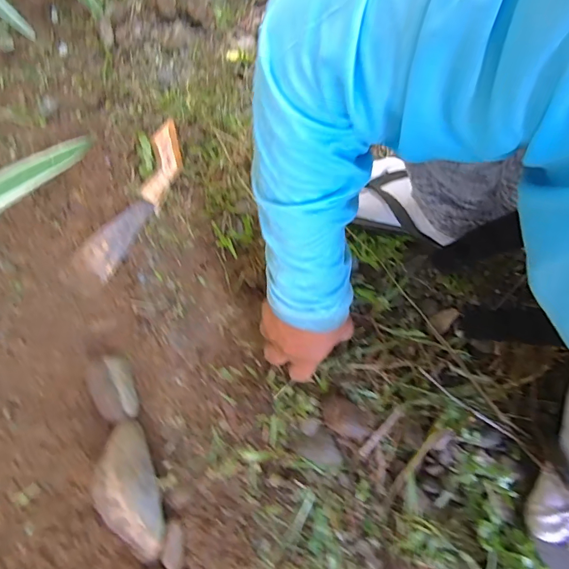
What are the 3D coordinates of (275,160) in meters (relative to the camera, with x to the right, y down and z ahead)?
(-0.007, -0.090, 0.273)

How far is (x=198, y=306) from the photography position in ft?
1.752

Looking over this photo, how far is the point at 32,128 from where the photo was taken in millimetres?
588

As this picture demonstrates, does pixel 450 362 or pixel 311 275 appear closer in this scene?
pixel 311 275

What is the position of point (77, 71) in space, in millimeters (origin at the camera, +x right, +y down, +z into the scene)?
(-352, -363, 612)

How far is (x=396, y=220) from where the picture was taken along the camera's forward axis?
53.4 centimetres

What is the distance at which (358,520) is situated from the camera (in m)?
0.487

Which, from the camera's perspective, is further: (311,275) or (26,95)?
(26,95)

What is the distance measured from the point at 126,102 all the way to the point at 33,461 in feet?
1.697

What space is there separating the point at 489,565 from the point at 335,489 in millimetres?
172

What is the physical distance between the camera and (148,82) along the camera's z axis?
1.958 feet

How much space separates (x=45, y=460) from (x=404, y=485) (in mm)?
420

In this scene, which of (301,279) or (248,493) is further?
(248,493)

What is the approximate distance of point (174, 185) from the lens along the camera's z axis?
0.561m

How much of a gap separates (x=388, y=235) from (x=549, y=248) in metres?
0.306

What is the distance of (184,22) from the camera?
0.621 m

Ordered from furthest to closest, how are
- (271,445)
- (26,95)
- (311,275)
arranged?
(26,95), (271,445), (311,275)

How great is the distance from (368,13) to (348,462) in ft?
1.523

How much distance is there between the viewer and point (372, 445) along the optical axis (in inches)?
19.97

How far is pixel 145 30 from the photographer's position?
625 millimetres

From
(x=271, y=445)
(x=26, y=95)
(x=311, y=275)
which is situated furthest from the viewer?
(x=26, y=95)

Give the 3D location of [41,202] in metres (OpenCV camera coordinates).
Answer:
(-0.351, -0.122, 0.540)

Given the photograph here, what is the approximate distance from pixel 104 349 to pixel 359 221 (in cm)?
38.7
